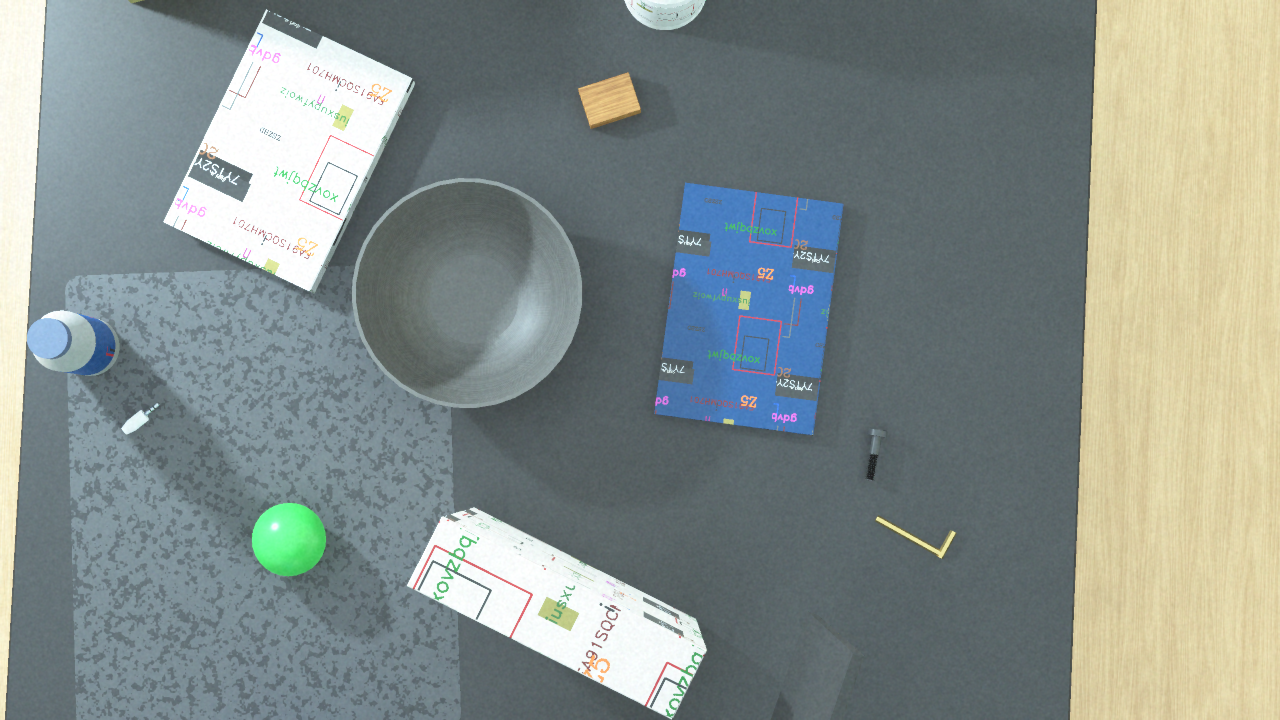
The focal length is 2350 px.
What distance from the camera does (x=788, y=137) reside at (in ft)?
6.122

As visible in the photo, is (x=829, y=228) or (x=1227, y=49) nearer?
(x=829, y=228)

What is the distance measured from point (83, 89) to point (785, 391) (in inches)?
23.89

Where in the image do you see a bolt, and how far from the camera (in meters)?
(874,450), 1.844 meters

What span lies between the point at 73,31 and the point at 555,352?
46.7 centimetres

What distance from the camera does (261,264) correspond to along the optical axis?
1.836 metres

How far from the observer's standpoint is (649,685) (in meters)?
1.545

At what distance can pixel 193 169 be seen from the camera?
72.40 inches

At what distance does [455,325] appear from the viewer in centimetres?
185.6

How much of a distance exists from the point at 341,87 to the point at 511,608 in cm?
50.2

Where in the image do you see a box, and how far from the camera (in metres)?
(561,608), 1.547 metres

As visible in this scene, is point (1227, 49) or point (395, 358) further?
point (1227, 49)

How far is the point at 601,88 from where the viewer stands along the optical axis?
1.848 metres

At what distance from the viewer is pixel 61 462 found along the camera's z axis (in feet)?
6.087

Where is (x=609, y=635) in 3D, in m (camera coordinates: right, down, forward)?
(-0.020, 0.181, 1.546)

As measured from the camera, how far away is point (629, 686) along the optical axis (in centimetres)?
154.5

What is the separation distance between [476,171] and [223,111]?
20.3 cm

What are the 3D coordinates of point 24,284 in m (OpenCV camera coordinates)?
(-0.646, -0.079, 2.464)
